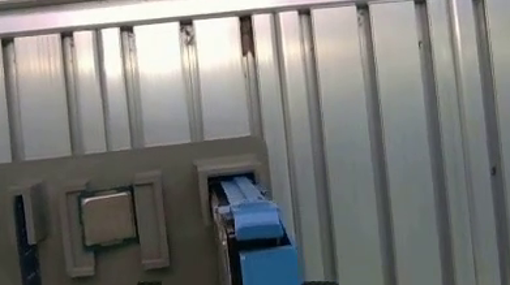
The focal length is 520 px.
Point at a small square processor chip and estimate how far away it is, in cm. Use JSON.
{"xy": [102, 217], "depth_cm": 32.3}
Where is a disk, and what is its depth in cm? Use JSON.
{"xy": [255, 228], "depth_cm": 18.5}
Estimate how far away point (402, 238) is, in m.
0.346
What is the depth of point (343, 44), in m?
0.349
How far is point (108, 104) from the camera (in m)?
0.345
